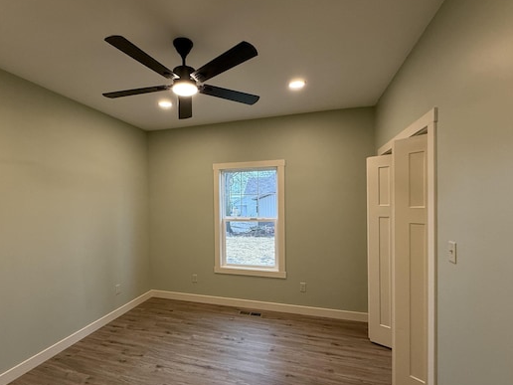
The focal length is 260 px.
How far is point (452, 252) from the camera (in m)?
1.486
